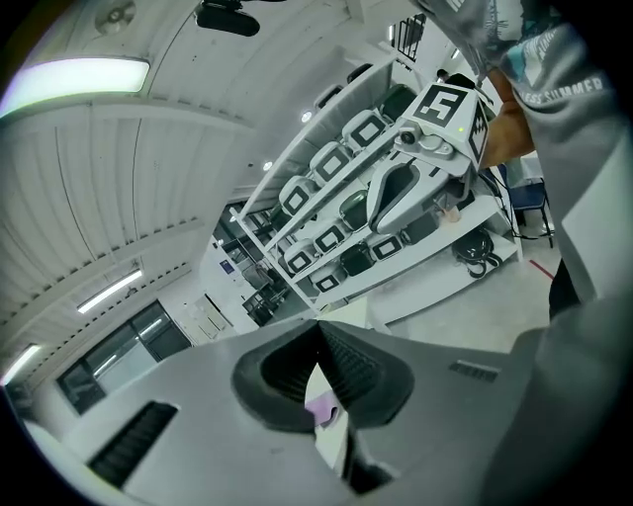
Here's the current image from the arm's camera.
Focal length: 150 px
Operator: If you measured from the camera, how much farther would the point at (244, 283) be than the point at (378, 285)?
Robot: 8.4 feet
Operator: The point at (232, 295) or the point at (222, 246): which one is nearer the camera?
Robot: The point at (232, 295)
Operator: Could you estimate how far the point at (328, 137) is from the camera?
Robot: 3.9 feet
Operator: What distance separates the point at (191, 161) from the camera?
Robot: 4.4 feet
Operator: The point at (215, 325) — depth?
Robot: 9.4 feet
